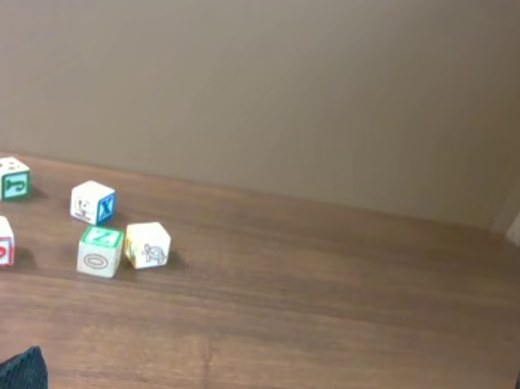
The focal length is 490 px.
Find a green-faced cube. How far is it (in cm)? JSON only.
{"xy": [102, 240], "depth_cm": 40.3}
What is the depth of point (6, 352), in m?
0.314
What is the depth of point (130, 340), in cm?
35.2
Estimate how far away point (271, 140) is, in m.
0.628
